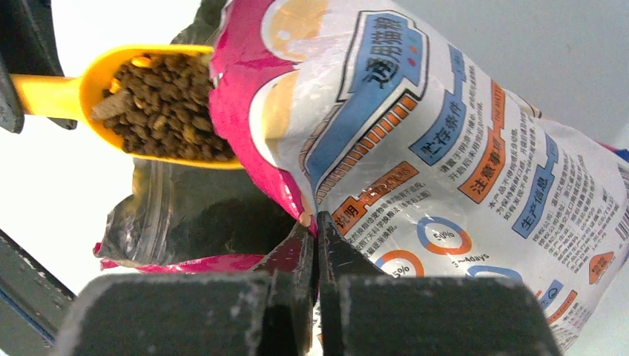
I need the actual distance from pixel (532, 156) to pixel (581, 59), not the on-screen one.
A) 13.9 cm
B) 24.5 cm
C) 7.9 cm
B) 24.5 cm
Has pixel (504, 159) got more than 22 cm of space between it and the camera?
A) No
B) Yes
A) No
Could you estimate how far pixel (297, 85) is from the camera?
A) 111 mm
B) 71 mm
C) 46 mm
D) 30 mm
A) 111 mm
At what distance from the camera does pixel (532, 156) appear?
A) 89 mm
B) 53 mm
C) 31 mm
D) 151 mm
D) 151 mm
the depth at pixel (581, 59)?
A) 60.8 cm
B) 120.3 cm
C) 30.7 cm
C) 30.7 cm
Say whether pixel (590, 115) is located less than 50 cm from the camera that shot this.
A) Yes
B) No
A) Yes
